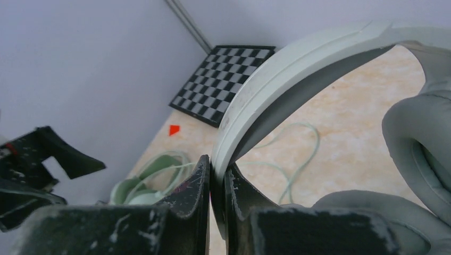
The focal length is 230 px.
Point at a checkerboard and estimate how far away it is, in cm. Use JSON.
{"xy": [202, 99], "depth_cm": 77.0}
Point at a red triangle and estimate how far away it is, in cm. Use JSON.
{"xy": [174, 127], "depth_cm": 80.2}
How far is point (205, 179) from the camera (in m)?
0.103
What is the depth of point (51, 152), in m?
0.374
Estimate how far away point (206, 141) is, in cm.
67.4
